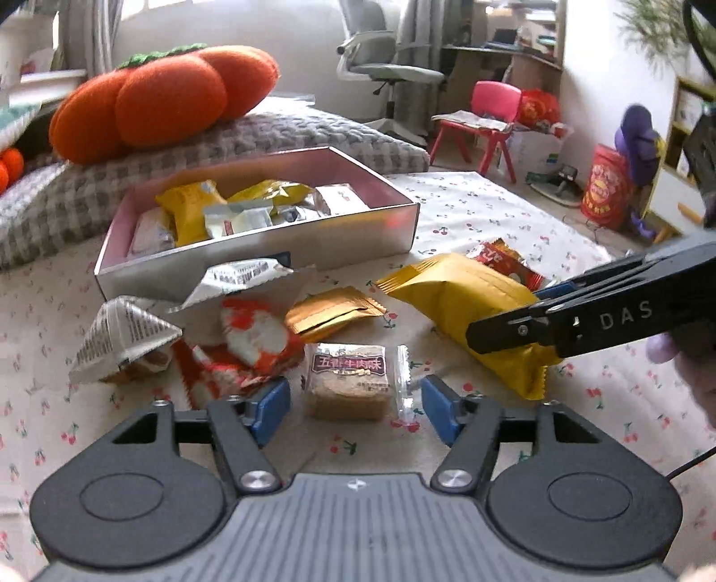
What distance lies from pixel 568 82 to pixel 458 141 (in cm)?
77.8

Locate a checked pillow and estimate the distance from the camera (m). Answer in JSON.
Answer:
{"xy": [278, 139], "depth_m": 0.382}

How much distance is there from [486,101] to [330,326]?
172.4 centimetres

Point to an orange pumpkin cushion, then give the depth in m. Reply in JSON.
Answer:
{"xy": [166, 99], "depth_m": 0.275}

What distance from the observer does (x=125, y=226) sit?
253 mm

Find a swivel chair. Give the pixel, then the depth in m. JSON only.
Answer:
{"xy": [385, 67], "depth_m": 1.401}

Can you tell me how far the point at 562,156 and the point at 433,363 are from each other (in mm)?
1796

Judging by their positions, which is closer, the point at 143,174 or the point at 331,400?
the point at 331,400

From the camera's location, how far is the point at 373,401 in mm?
146

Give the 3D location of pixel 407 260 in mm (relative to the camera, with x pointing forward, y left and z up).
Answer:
(274, -44, 36)

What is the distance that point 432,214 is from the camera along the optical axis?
0.35 metres

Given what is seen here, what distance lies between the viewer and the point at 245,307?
16.3cm

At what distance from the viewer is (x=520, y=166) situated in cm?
144.1

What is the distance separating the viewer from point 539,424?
0.08 meters

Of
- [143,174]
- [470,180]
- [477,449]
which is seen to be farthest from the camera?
[470,180]

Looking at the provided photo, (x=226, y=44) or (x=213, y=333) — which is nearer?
(x=213, y=333)

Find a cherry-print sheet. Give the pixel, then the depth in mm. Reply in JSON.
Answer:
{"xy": [492, 211], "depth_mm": 375}

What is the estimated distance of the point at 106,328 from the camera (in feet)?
0.49

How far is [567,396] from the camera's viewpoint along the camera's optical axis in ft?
0.55

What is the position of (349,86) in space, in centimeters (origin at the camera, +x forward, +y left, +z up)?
(197.4, 4.0, 152.9)

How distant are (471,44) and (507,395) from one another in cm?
264.8

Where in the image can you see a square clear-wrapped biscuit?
[347, 381]
